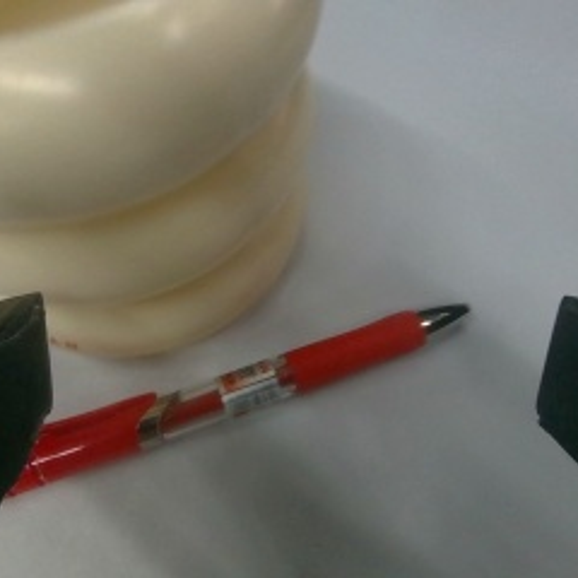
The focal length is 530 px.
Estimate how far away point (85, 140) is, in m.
0.075
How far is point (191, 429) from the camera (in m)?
0.138
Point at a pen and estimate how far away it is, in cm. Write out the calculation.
Pixel: (99, 437)
Endpoints: (228, 373), (242, 414)
Size in pixels = √((242 − 228)² + (414 − 373)²) = 43 px
Physical size ≈ 1.1 cm
Depth = focal length × physical size ÷ size in pixels = 530 × 1.1 ÷ 43 = 13.6 cm
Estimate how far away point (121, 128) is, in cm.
7.6
